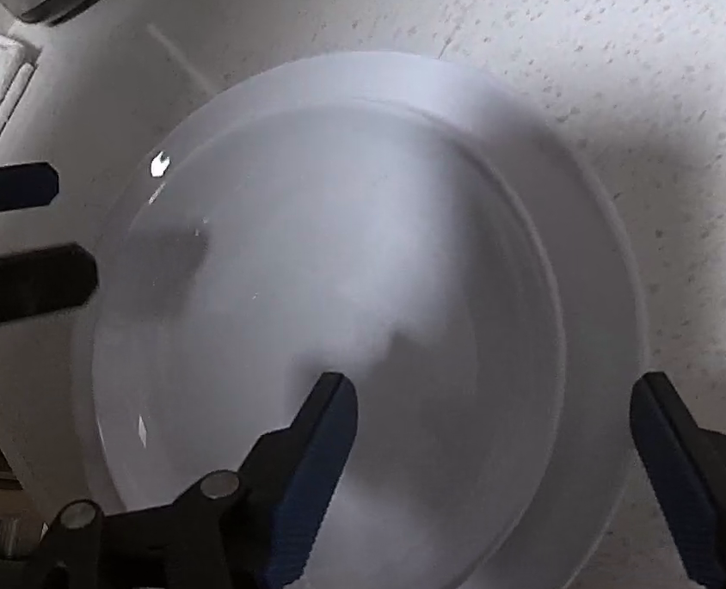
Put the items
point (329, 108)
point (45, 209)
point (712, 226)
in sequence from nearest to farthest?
point (712, 226), point (329, 108), point (45, 209)

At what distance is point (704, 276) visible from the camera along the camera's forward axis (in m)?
0.14

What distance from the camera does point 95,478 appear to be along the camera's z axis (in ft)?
0.63

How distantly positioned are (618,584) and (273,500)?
121mm

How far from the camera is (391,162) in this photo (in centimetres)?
18.1

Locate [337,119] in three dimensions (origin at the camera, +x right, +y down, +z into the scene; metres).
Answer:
(-0.011, -0.064, 0.187)

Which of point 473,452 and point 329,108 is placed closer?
point 473,452

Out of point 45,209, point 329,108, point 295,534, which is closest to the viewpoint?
point 295,534

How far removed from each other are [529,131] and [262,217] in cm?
10.5

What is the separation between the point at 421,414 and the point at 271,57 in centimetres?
18.4

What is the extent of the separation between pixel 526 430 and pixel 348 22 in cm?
19.6

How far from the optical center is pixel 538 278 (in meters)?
0.15

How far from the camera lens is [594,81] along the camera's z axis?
0.17m

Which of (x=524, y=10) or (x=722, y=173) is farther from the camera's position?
(x=524, y=10)

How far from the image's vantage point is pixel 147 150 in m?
0.26

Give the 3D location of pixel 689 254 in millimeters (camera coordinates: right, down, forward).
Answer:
(105, -11, 146)

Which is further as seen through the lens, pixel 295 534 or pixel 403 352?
pixel 403 352

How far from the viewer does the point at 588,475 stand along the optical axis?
131mm

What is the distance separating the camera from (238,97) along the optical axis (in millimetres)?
202

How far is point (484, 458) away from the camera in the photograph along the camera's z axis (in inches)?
6.08

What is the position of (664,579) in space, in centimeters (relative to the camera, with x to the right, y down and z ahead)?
(8.7, 9.4, 12.7)

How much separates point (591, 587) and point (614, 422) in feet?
0.19

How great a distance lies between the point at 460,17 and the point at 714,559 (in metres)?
0.22
